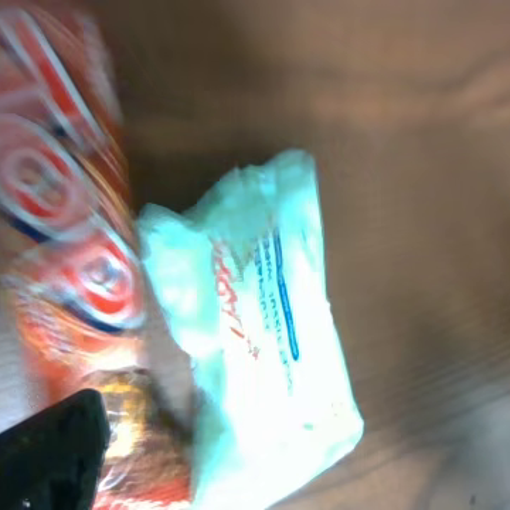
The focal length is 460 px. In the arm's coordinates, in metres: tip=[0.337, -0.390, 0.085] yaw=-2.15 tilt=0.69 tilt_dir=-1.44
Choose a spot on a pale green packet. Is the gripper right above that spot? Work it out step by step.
Pale green packet: pixel (233, 255)
Where the gripper would land: (212, 358)
Gap right in the picture: about 0.005 m
Gap up in the picture: about 0.032 m
Picture right, in the arm's axes = (cos(yaw), sin(yaw)) = (cos(-2.15), sin(-2.15)) = (-0.547, -0.837)
Picture up, in the arm's axes = (-sin(yaw), cos(yaw)) = (0.837, -0.547)
Move = gap right * picture right + gap up * picture up = 0.005 * (-0.547, -0.837) + 0.032 * (0.837, -0.547) = (0.024, -0.022) m
Target = tip + move = (0.337, -0.390) + (0.024, -0.022) = (0.361, -0.412) m
Distance to move = sqrt(0.024^2 + (-0.022)^2) = 0.033 m
Lined up (within 0.02 m)? 0.033 >= 0.02, so no
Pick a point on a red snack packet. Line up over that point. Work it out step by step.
Red snack packet: pixel (16, 51)
Where the gripper would land: (212, 358)
Gap right in the picture: about -0.051 m
Gap up in the picture: about 0.087 m
Picture right, in the arm's axes = (cos(yaw), sin(yaw)) = (cos(-2.15), sin(-2.15)) = (-0.547, -0.837)
Picture up, in the arm's axes = (-sin(yaw), cos(yaw)) = (0.837, -0.547)
Move = gap right * picture right + gap up * picture up = -0.051 * (-0.547, -0.837) + 0.087 * (0.837, -0.547) = (0.101, -0.005) m
Target = tip + move = (0.337, -0.390) + (0.101, -0.005) = (0.438, -0.395) m
Distance to move = sqrt(0.101^2 + (-0.005)^2) = 0.101 m
Lined up before the move (within 0.02 m)? 0.101 >= 0.02, so no
